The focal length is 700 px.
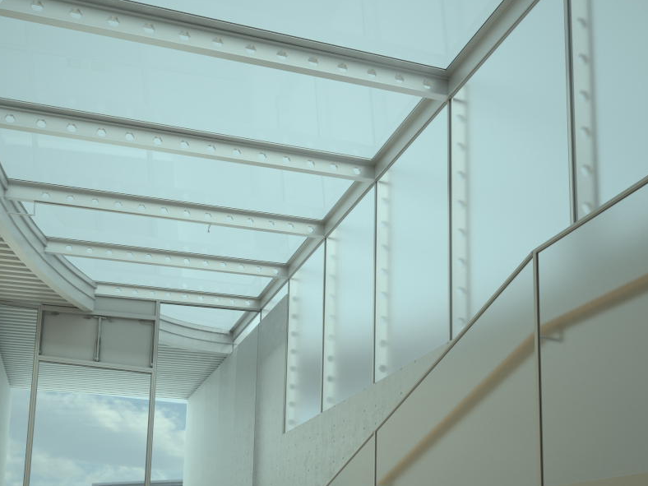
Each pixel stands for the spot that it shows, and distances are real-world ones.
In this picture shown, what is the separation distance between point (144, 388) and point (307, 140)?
5.77 metres

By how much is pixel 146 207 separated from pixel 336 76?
144 inches

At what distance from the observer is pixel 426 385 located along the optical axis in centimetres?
372

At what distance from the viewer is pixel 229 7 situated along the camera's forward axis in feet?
22.5

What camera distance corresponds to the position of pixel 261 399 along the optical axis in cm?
1252

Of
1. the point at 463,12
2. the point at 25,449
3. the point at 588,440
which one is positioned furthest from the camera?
the point at 25,449

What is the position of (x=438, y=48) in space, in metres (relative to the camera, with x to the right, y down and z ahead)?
(1.06, -1.72, 7.49)

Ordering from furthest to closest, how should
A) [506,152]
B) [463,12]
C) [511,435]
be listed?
1. [463,12]
2. [506,152]
3. [511,435]

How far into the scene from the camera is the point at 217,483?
11926mm

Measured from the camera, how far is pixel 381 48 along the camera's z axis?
24.4 ft

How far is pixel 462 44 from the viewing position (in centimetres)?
747

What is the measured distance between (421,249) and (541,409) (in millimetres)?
4943

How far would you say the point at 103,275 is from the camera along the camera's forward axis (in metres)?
12.4

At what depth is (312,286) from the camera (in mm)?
10902

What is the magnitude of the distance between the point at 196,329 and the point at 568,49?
862cm

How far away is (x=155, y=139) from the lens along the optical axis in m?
8.64

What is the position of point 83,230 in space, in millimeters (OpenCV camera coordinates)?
(-3539, -177, 10735)

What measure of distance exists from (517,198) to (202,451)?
799 centimetres

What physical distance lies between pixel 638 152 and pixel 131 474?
9.46 metres

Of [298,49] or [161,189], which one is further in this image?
[161,189]

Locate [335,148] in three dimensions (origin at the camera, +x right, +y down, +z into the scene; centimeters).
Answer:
(13, -104, 899)

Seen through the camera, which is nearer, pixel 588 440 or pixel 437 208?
pixel 588 440
